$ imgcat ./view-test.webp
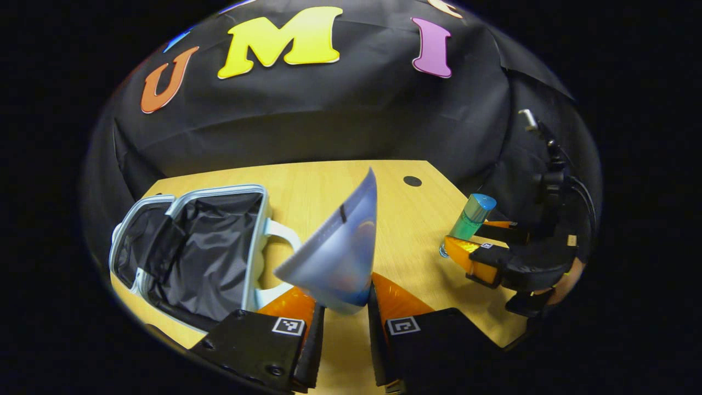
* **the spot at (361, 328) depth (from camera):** 166 millimeters
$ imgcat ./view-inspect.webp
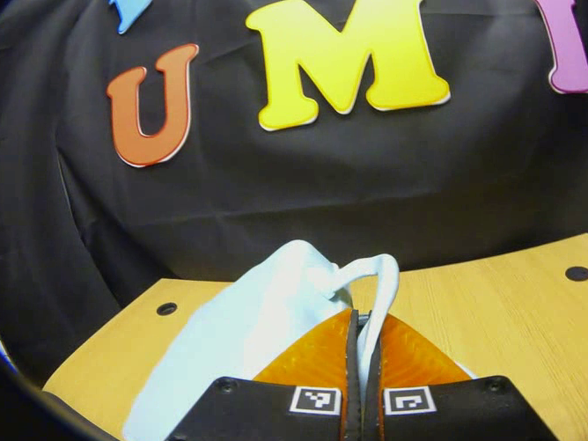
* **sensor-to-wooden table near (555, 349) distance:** 191 millimeters
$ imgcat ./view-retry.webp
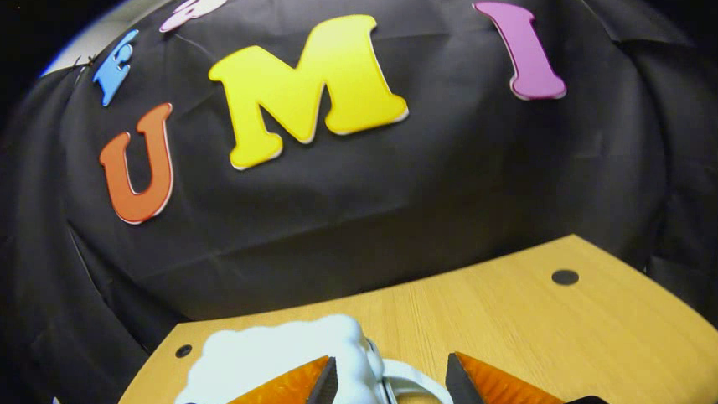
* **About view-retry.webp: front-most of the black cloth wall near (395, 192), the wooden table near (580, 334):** The wooden table
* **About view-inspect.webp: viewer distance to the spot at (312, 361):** 98 millimeters
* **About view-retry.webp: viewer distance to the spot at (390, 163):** 449 millimeters
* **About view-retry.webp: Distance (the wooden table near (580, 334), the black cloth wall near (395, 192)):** 386 millimeters
